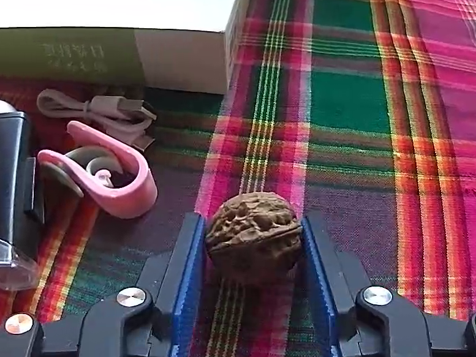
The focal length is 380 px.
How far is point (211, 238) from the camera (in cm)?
11.0
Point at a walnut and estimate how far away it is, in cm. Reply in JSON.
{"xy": [253, 240], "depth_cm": 10.5}
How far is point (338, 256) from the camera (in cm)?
9.3
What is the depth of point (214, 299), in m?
0.115
